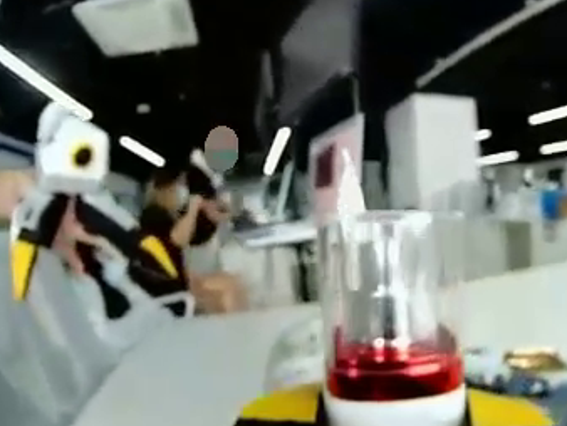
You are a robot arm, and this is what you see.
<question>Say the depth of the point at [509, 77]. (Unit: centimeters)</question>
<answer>367.3cm.</answer>
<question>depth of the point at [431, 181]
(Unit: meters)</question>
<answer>4.114m.</answer>
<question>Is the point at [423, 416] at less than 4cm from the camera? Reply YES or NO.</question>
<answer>NO.</answer>
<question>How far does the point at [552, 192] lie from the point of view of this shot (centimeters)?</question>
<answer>231.0cm.</answer>
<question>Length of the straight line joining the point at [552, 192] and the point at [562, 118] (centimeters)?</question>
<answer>316.9cm.</answer>
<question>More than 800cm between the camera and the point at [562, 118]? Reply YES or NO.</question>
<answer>NO.</answer>
